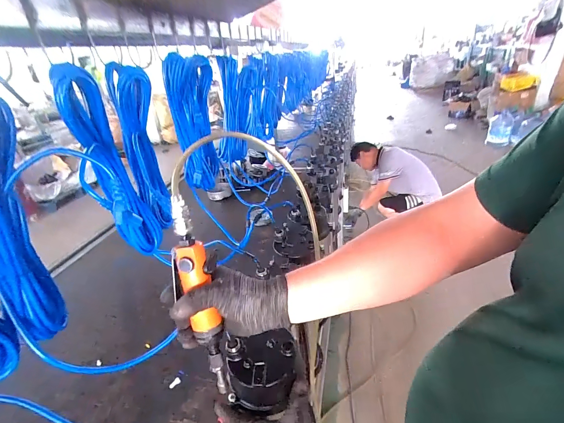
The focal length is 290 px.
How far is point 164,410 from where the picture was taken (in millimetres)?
636

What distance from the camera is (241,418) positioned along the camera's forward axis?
421 millimetres

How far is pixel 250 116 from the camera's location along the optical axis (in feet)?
4.14

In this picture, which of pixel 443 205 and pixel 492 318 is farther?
pixel 443 205

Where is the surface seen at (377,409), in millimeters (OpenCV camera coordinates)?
(441, 912, 1324)

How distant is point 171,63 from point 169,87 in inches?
2.33

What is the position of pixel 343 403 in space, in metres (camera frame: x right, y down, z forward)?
(0.284, 0.891, 1.335)

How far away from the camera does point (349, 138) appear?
246.2cm

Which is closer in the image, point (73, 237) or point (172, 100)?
point (172, 100)

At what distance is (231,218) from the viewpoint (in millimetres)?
1714

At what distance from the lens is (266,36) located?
5.085ft

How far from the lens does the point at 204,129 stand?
2.737ft

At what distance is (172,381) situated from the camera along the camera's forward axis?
0.68m

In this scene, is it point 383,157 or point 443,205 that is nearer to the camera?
point 443,205

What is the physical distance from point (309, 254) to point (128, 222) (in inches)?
15.55

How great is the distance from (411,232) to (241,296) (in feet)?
0.78

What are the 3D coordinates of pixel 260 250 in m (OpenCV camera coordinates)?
(-0.084, 0.152, 1.114)

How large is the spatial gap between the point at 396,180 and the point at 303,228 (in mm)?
1662

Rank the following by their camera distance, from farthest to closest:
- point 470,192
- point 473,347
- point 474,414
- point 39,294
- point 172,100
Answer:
point 172,100 > point 39,294 > point 470,192 > point 473,347 > point 474,414

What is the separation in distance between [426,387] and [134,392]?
2.085ft

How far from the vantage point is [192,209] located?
4.311 ft

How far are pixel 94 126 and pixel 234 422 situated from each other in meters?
0.52

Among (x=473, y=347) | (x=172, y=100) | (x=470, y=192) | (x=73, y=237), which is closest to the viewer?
(x=473, y=347)
